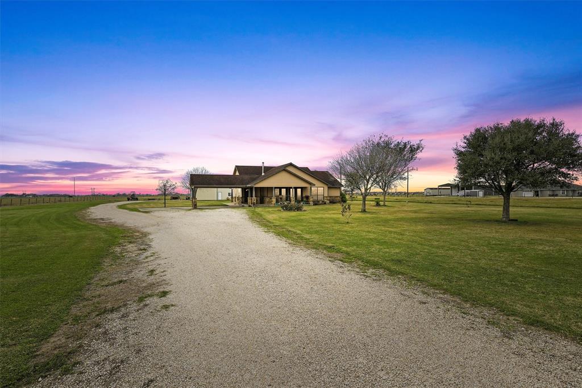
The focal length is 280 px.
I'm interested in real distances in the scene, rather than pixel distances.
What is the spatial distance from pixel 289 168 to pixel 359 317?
36.8 m

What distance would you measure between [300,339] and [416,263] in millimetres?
5753

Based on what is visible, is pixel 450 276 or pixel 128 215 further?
pixel 128 215

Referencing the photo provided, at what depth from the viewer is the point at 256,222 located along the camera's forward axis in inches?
765

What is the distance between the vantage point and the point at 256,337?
13.5 ft

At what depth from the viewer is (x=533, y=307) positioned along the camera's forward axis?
203 inches

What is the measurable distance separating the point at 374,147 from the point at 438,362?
31.1 meters

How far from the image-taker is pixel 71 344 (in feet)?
13.4

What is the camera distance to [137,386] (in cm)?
315

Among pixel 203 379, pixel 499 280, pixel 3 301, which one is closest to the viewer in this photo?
pixel 203 379

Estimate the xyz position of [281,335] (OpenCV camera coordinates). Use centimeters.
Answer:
(-15, 213, 418)

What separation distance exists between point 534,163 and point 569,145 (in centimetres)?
198

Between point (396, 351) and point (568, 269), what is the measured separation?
24.5 feet

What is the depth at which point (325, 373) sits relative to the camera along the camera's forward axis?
130 inches

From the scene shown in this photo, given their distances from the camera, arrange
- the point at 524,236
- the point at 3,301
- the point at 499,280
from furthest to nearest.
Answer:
1. the point at 524,236
2. the point at 499,280
3. the point at 3,301

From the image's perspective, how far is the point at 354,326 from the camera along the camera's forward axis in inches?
175

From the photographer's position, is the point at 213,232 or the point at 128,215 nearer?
the point at 213,232

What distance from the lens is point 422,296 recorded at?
5.77 m

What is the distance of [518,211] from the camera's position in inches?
1139

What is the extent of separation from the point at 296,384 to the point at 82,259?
9372 mm

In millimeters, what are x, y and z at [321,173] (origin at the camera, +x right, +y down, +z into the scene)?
(5692, -3708, 50875)

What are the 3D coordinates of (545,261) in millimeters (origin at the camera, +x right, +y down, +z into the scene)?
(7967, 2110, 8672)

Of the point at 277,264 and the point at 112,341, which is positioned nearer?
the point at 112,341
